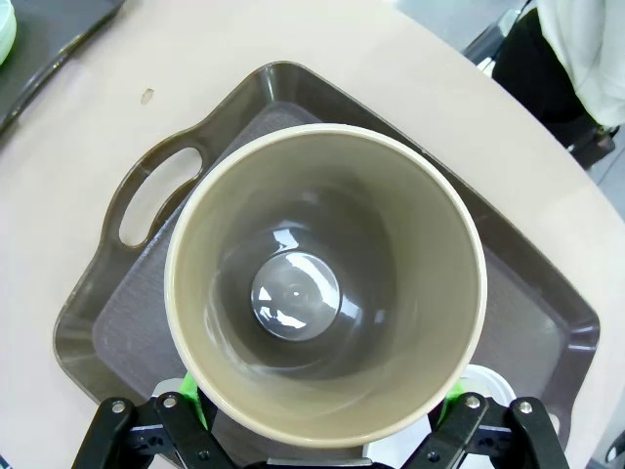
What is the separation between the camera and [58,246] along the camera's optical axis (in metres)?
0.231

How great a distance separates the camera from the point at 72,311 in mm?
206

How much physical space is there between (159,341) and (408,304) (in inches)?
7.23

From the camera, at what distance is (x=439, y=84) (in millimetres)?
296

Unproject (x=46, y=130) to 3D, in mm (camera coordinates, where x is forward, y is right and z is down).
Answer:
(244, -243, -101)

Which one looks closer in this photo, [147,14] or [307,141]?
[307,141]

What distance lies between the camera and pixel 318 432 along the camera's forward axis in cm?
8.1

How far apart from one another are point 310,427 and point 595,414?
0.383 meters

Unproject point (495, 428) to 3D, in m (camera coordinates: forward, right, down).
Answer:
(0.082, 0.052, 0.053)

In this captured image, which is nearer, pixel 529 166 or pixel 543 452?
pixel 543 452

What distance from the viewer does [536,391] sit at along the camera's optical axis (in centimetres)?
25.7

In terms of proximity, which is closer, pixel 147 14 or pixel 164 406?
pixel 164 406

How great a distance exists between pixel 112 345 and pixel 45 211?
126 mm

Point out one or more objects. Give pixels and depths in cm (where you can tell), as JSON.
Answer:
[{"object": "grey mat", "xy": [127, 322], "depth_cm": 22.8}, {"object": "tumbler", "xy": [328, 283]}]

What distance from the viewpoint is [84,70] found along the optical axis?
0.258 metres

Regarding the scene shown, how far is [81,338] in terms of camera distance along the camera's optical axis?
8.42 inches

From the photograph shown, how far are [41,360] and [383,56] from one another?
1.306ft

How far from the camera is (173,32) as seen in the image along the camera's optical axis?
0.899 ft
